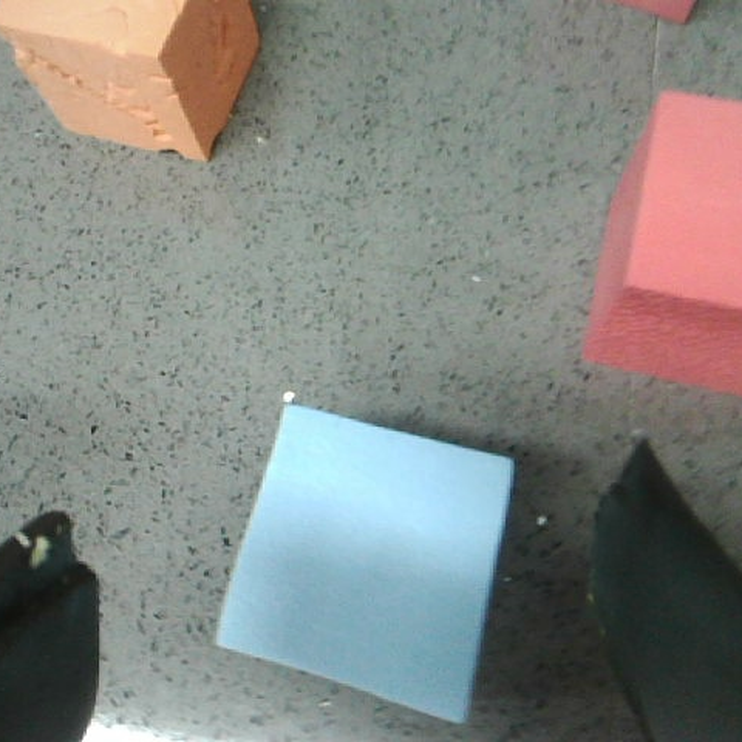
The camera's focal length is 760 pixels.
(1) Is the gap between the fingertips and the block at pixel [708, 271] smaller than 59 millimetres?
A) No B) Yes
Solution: A) No
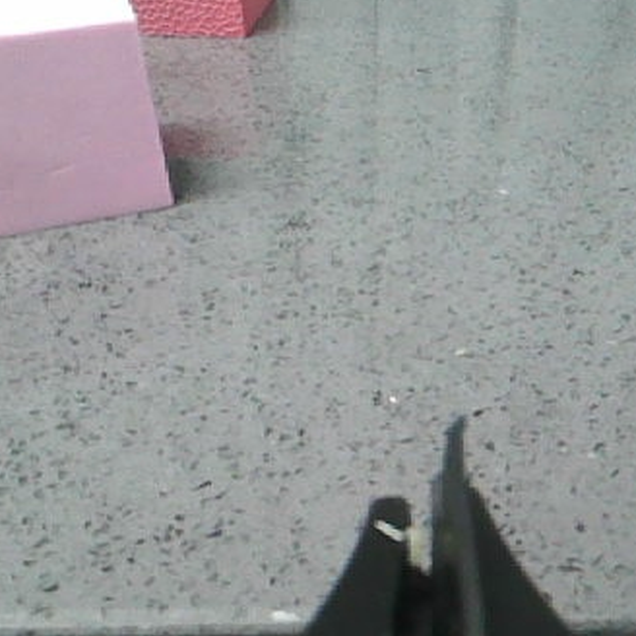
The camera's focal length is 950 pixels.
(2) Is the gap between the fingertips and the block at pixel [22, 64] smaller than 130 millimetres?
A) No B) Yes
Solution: A) No
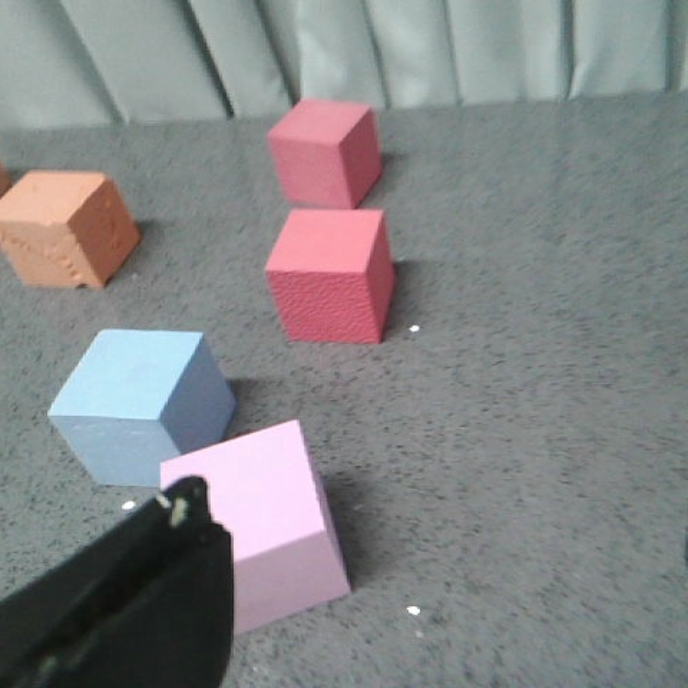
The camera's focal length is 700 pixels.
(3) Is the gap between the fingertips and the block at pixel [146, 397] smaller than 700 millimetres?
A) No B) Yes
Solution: B) Yes
